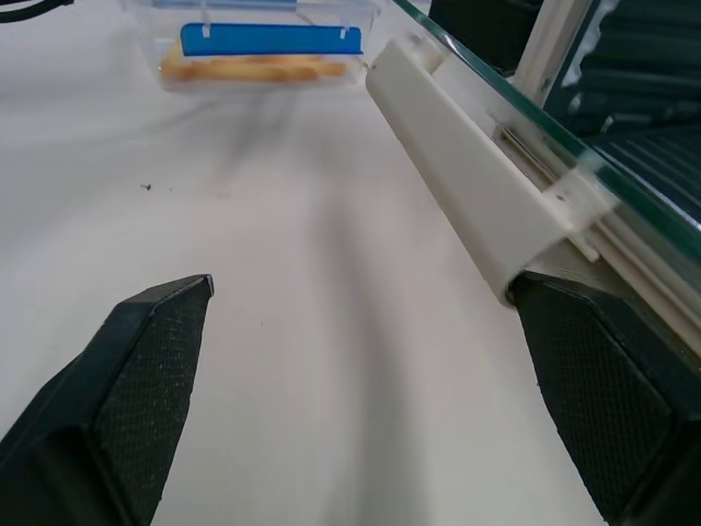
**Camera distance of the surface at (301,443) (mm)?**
138 millimeters.

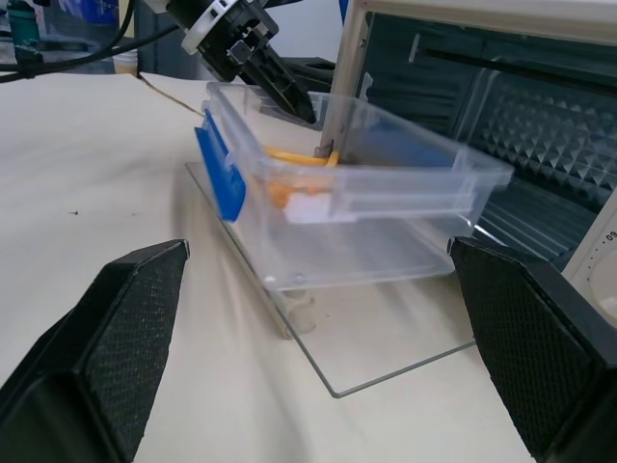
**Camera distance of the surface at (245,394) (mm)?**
167 millimeters.

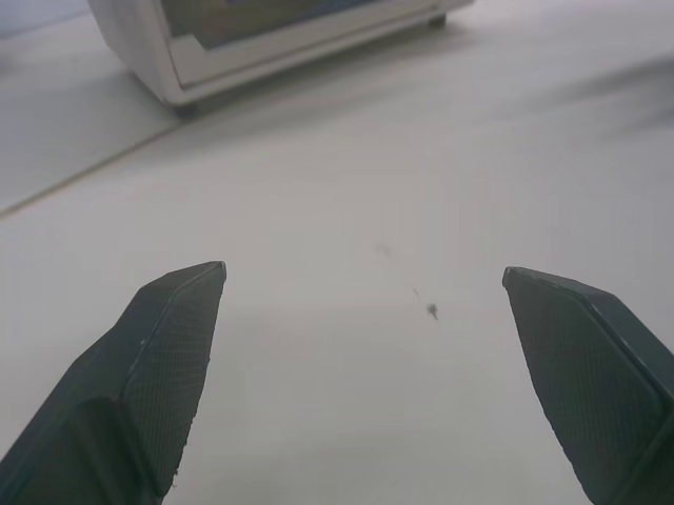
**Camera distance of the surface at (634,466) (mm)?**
61 millimeters.

